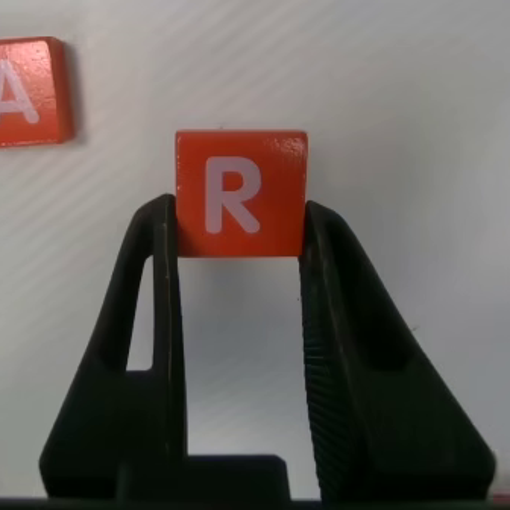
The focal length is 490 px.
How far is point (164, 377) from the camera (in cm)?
7.8
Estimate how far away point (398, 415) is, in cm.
7.1
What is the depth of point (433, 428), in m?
0.07
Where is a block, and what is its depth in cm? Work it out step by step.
Position in the image: (240, 167)
Endpoints: (176, 193), (304, 193)
Span in the image = 304 - 176 = 128 px
Actual span ≈ 2.9 cm
Distance from the camera = focal length * actual span / span in the image = 490 * 2.9 / 128 = 11.1 cm
